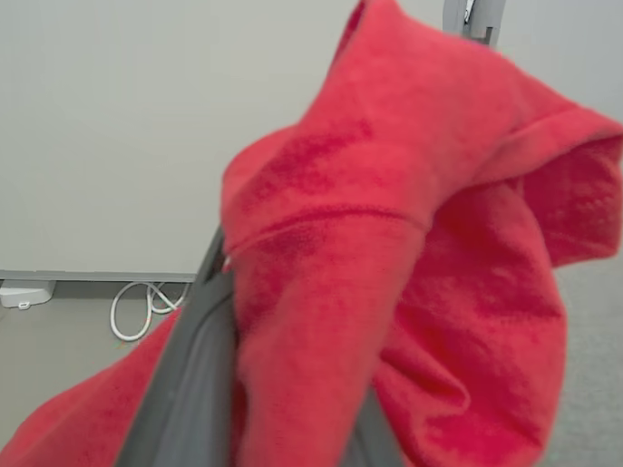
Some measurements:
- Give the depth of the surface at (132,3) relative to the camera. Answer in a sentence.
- The surface at (132,3) has a depth from the camera of 0.562 m.
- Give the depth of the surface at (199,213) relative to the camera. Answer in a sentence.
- The surface at (199,213) has a depth from the camera of 0.745 m.
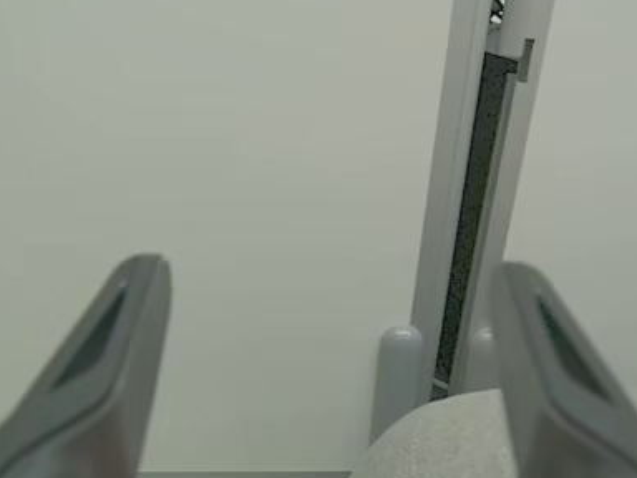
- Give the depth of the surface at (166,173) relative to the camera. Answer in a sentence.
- The surface at (166,173) has a depth from the camera of 0.661 m.
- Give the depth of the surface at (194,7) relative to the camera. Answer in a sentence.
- The surface at (194,7) has a depth from the camera of 0.611 m.
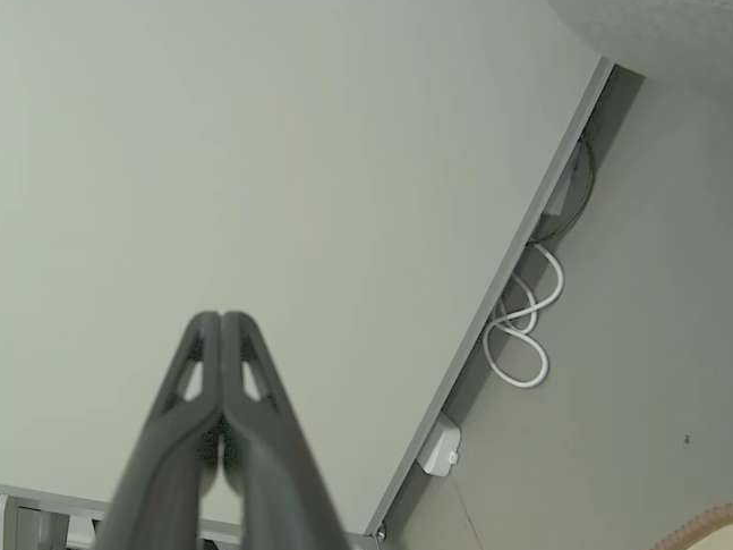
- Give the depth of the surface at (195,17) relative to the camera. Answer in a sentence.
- The surface at (195,17) has a depth from the camera of 0.618 m.
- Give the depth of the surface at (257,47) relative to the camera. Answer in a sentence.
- The surface at (257,47) has a depth from the camera of 0.650 m.
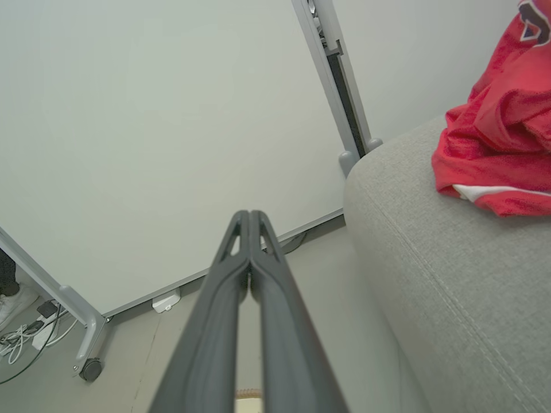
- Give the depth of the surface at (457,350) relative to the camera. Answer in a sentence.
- The surface at (457,350) has a depth from the camera of 0.234 m.
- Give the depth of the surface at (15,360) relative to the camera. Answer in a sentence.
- The surface at (15,360) has a depth from the camera of 1.056 m.
